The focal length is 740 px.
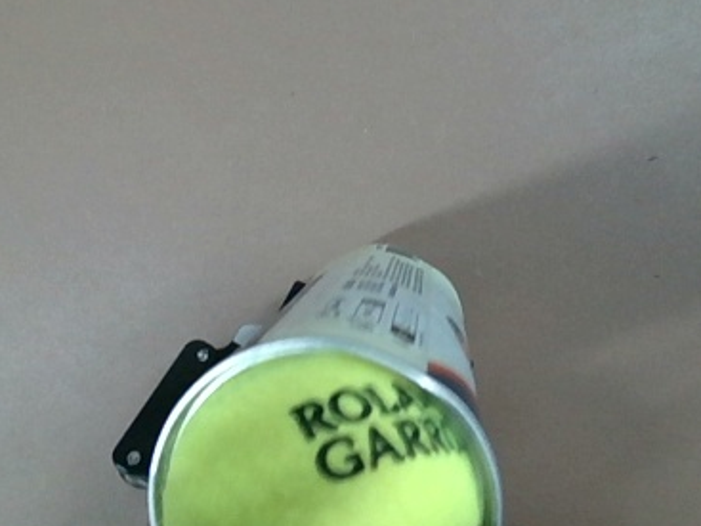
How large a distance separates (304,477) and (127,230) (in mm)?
264

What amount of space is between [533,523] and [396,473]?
0.256 metres

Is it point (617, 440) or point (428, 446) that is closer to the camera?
point (428, 446)

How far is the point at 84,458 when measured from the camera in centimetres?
39.0

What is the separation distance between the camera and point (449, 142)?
1.127 ft

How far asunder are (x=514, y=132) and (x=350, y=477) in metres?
0.239

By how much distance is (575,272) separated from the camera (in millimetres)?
343

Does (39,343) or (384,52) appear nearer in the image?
(384,52)

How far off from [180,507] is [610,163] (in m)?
0.263

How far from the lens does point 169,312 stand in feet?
1.223

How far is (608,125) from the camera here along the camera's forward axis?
0.333 m

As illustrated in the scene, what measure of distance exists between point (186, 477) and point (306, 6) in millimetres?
260

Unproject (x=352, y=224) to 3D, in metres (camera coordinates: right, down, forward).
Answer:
(0.001, -0.018, 0.355)

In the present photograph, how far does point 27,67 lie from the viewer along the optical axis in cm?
36.6

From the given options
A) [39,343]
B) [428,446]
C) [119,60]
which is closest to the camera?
[428,446]

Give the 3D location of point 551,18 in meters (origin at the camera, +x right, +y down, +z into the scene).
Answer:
(0.089, -0.108, 0.330)

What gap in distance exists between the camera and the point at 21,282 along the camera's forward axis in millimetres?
382

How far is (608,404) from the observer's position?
34.9cm

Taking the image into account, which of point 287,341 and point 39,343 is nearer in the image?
point 287,341

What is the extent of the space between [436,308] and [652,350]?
16.9cm

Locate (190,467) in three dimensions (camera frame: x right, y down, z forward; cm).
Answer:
(-3.1, 3.9, 13.9)

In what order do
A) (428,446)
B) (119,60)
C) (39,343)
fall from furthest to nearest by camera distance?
(39,343), (119,60), (428,446)

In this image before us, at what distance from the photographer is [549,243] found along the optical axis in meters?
0.343
